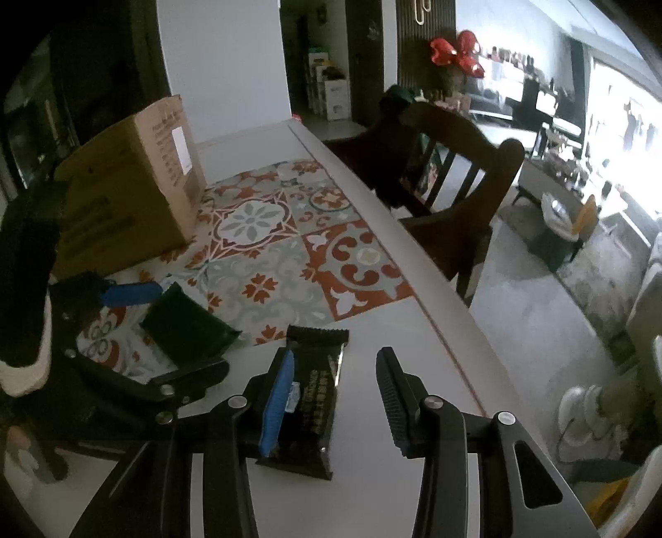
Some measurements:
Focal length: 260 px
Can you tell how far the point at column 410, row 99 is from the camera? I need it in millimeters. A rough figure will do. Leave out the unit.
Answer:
423
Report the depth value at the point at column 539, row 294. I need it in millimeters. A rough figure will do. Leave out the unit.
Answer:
1025
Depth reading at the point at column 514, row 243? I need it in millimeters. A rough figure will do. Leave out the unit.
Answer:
1272
